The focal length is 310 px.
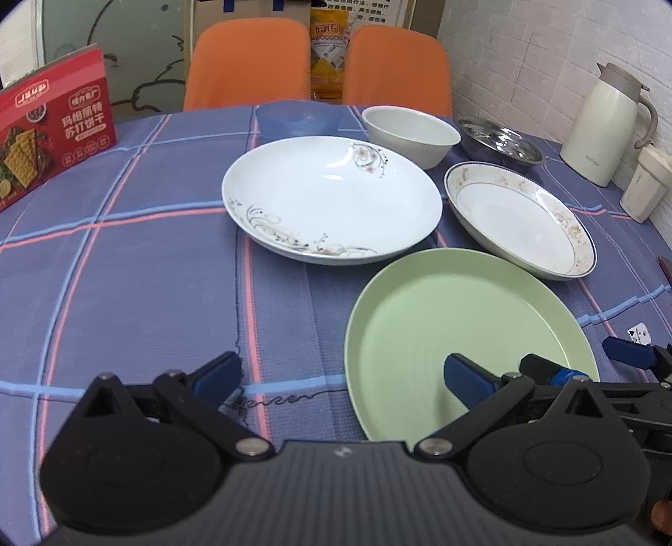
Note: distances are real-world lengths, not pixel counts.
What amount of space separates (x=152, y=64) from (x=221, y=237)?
1.40 m

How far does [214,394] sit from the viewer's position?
0.362 ft

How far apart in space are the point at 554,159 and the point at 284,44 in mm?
735

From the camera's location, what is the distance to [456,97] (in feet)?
3.46

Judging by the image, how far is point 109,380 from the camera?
74 millimetres

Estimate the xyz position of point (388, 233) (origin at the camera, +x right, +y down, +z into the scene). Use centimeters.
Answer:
(3.4, -3.6, 24.8)

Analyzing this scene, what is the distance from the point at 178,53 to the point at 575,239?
4.993 feet

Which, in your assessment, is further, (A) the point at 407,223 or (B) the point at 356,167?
(B) the point at 356,167

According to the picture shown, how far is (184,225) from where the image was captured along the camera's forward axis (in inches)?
9.11

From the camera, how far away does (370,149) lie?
0.989 feet

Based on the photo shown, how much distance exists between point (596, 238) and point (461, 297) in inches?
11.00

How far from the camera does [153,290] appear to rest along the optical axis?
18.6cm

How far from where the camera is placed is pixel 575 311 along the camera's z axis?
0.726 ft

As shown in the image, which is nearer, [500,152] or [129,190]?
[129,190]

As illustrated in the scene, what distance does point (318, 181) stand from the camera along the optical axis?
0.29 metres

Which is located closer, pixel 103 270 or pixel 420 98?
pixel 103 270

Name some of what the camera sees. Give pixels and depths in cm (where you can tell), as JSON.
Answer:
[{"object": "red cracker box", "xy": [51, 135]}, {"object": "white bowl", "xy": [410, 135]}, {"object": "gold-rimmed plate", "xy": [517, 214], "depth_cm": 30.4}, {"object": "green plate", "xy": [462, 328], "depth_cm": 19.7}, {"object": "white floral plate", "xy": [332, 198], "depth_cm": 27.4}, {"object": "blue bowl", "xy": [298, 118]}]

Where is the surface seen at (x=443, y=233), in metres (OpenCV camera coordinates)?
(0.086, -0.040, 0.267)
